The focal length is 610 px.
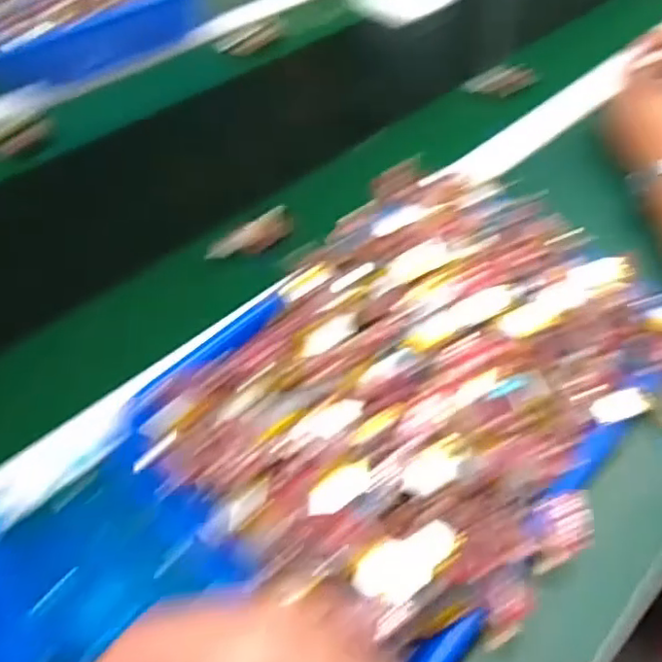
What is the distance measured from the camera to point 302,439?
1.225ft

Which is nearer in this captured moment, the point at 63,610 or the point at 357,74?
the point at 63,610

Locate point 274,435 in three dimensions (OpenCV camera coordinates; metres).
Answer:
(-0.030, 0.059, 0.387)

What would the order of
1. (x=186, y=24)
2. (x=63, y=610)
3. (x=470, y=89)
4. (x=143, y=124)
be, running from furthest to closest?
(x=186, y=24) → (x=143, y=124) → (x=470, y=89) → (x=63, y=610)

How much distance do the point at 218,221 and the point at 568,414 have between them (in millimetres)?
605

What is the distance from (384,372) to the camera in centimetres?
37.8

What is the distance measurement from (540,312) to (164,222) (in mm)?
542

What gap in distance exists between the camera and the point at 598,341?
0.39 m

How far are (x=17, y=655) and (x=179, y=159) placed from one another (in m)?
0.55

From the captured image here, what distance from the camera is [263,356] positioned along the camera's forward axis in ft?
1.39

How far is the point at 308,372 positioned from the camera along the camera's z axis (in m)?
0.40

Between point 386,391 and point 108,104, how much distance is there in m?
0.51

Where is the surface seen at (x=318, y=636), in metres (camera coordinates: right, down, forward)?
(-0.001, 0.103, 0.235)

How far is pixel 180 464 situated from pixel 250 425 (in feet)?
0.14

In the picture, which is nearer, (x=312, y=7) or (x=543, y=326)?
(x=543, y=326)

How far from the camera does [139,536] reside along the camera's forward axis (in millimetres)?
409

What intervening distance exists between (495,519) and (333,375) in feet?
0.41

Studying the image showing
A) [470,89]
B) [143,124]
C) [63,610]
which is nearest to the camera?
[63,610]

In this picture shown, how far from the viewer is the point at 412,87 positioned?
97.5 cm

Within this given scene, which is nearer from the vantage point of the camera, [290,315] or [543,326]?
[543,326]

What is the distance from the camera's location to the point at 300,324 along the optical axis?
0.42 meters

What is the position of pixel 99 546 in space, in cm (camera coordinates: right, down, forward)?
(-13.0, 12.2, 41.5)

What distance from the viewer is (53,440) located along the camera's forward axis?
1.528ft
